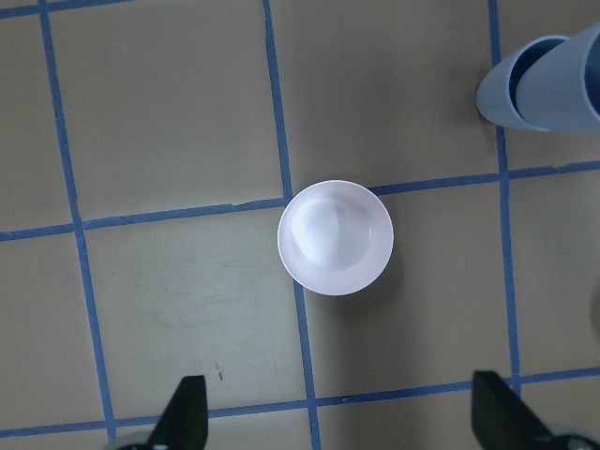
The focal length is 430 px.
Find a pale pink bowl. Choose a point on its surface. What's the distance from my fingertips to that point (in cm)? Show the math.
Where the fingertips would meet: pixel (336, 382), depth ≈ 16.0 cm
Pale pink bowl: pixel (335, 237), depth ≈ 48.9 cm
Forward = object depth - fingertip depth = 48.9 - 16.0 = 32.9 cm
Right of the fingertips ≈ 2.4 cm
Down from the fingertips ≈ -4.5 cm
Straight-line distance = √(forward² + right² + down²) = √(32.9² + 2.4² + (-4.5)²) = 33.3 cm
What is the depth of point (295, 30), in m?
0.469
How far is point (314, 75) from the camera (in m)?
0.474
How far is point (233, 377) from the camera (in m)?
0.511
